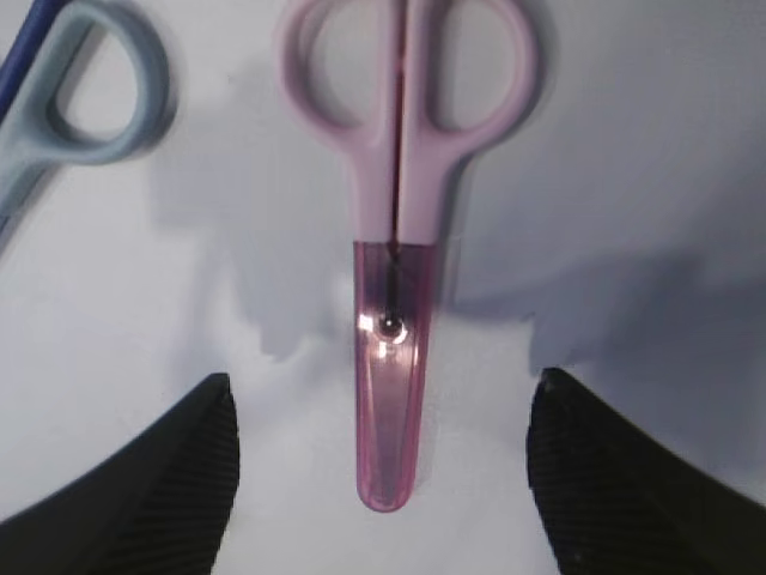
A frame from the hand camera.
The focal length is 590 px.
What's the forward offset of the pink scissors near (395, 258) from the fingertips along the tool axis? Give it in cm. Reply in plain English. Projected onto the approach axis, the distance from the fingertips to the pink scissors near (395, 258) comes to 1.9 cm.
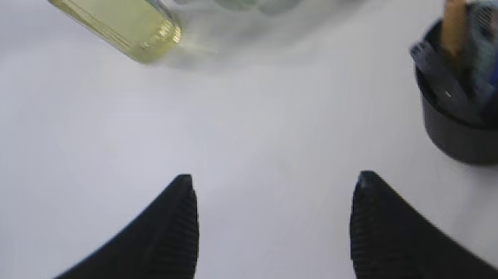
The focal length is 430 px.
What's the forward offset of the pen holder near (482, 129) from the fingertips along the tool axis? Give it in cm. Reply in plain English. Projected onto the approach axis, the distance from the fingertips to the pen holder near (482, 129) comes to 10.2 cm.
